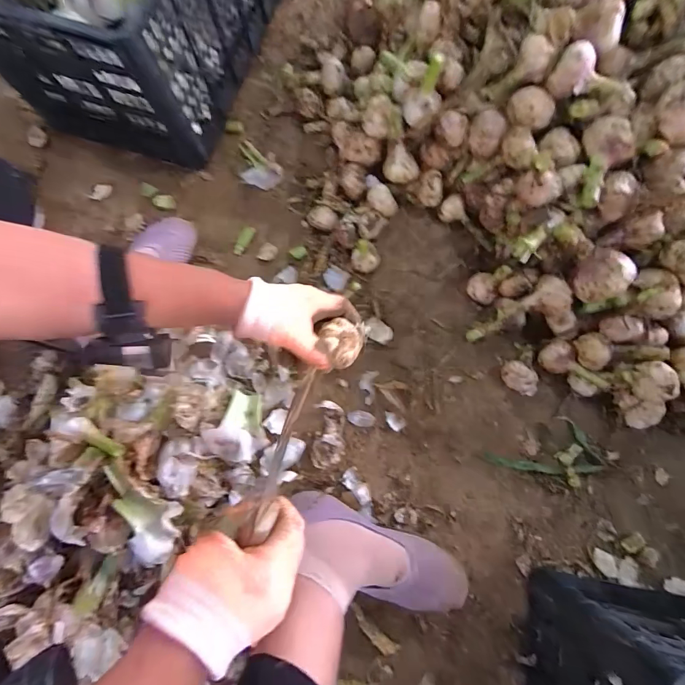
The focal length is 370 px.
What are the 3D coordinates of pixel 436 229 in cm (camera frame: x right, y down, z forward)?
(15.4, -18.5, 60.2)

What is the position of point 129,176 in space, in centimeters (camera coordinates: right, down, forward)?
(-37.0, -28.9, 63.9)

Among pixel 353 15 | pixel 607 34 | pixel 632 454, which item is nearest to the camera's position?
pixel 607 34

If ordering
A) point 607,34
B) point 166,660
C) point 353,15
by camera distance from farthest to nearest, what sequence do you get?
1. point 353,15
2. point 607,34
3. point 166,660

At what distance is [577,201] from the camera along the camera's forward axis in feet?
1.490

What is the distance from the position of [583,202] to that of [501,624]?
21.37 inches

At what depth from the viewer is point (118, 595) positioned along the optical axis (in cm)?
47.7

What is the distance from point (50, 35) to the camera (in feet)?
1.427

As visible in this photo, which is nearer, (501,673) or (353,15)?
(501,673)

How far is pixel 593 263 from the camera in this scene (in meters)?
0.447

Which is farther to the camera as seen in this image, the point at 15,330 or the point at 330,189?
the point at 330,189

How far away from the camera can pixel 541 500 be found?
1.650 feet

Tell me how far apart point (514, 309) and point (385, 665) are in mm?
489

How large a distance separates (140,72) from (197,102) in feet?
0.420

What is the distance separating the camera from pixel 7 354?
1.892 feet

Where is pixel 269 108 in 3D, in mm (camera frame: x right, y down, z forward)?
(-129, -416, 653)

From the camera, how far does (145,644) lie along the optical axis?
224mm

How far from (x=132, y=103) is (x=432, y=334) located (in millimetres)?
551

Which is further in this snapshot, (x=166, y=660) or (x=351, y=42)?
(x=351, y=42)

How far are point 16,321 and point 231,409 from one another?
275 mm

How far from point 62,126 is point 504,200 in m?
0.749

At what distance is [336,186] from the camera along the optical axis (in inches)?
23.52

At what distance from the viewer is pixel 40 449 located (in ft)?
1.641
